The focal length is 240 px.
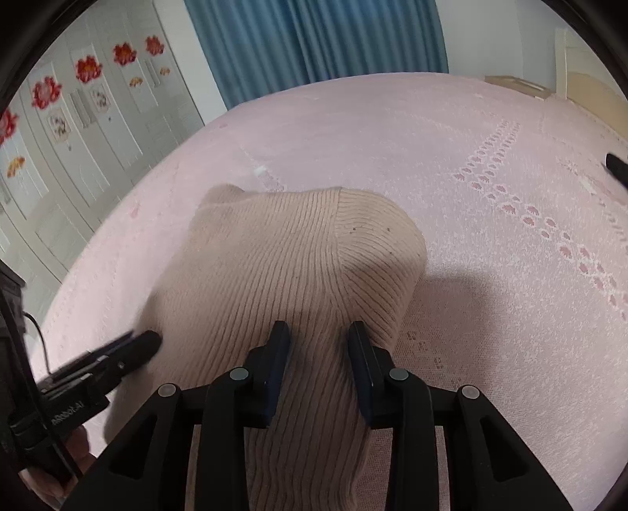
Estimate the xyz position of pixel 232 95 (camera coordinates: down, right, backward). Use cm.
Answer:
(-153.5, -77.3, -166.3)

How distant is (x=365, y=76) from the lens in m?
0.98

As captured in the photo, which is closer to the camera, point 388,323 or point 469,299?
point 388,323

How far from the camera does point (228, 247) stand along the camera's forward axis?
0.19 metres

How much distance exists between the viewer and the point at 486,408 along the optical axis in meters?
0.05

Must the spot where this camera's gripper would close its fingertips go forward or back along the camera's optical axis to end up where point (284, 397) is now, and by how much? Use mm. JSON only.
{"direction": "back", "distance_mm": 31}

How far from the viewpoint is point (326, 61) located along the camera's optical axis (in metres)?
1.34

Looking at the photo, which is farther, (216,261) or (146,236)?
(146,236)

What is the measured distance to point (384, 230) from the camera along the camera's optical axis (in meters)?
0.14

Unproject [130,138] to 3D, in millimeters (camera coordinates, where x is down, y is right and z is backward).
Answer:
(-958, -1398, -1200)

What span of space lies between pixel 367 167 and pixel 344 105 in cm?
39.7

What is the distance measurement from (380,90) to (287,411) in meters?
0.88

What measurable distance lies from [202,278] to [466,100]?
75.7 centimetres

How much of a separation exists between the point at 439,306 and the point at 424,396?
10.5cm

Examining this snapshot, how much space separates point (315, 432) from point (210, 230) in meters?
0.19

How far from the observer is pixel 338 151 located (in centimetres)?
34.7

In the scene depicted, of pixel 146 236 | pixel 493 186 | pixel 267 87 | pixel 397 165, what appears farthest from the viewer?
pixel 267 87

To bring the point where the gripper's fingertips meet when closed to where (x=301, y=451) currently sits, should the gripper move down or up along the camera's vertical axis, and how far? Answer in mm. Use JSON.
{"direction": "down", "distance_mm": 41}

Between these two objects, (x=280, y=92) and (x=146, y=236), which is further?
(x=280, y=92)

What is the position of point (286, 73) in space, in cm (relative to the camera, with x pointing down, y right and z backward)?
(-157.4, -26.3, -149.0)

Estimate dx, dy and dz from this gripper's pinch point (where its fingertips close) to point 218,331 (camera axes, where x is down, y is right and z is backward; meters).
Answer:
(0.001, -0.061, -0.003)

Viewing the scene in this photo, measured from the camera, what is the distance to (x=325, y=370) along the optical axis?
10.5cm

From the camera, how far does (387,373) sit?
77 mm

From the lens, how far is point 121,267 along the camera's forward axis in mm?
316

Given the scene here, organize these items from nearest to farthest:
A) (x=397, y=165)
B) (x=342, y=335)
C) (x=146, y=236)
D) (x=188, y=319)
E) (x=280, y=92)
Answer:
1. (x=342, y=335)
2. (x=188, y=319)
3. (x=397, y=165)
4. (x=146, y=236)
5. (x=280, y=92)

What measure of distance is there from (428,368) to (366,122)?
0.46m

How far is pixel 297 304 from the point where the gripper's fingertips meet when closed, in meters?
0.02
